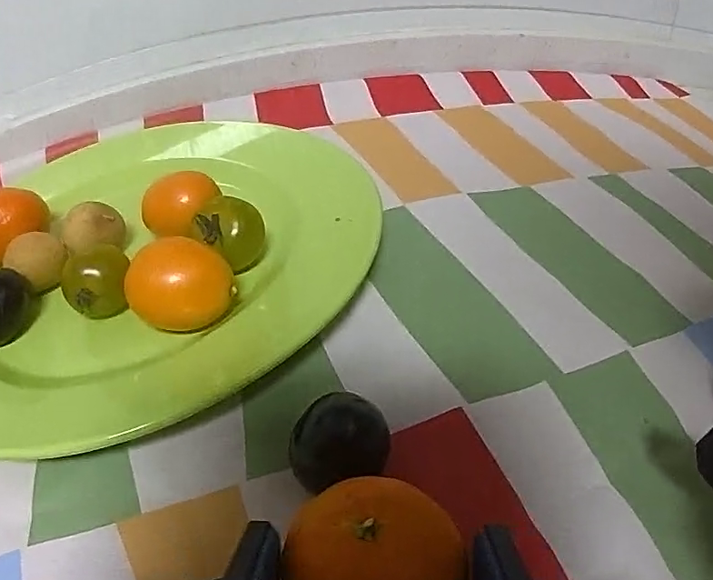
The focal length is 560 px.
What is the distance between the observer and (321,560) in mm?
98

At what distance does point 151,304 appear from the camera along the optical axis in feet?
0.568

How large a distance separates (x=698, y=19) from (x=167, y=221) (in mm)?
538

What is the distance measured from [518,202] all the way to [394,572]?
20.3cm

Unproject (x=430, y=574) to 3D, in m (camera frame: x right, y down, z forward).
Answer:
(0.014, 0.054, 0.097)

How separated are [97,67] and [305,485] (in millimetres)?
296

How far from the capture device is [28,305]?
19.1 cm

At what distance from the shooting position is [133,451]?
153 mm

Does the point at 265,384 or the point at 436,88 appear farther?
the point at 436,88

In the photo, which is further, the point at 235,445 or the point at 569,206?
the point at 569,206

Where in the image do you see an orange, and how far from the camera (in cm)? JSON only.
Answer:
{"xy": [374, 565], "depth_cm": 9.5}

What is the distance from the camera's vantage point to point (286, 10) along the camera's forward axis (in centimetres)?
33.2

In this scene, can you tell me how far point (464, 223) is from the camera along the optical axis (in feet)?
0.796

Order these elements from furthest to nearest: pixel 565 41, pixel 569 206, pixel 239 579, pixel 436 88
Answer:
pixel 565 41 > pixel 436 88 > pixel 569 206 > pixel 239 579

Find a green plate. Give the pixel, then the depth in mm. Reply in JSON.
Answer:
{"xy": [292, 334], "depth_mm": 166}

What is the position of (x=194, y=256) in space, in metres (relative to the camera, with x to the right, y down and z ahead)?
(-0.053, -0.012, 0.178)

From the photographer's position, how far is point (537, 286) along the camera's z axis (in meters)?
0.209

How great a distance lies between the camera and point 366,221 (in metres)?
0.212

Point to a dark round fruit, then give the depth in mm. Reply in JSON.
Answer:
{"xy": [340, 440], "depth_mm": 133}
